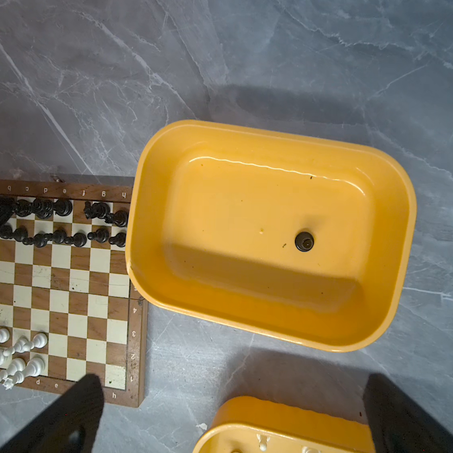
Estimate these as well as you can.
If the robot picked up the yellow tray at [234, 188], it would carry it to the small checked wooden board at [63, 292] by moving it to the left in the frame.
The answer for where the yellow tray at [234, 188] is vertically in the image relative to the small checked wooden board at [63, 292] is up.
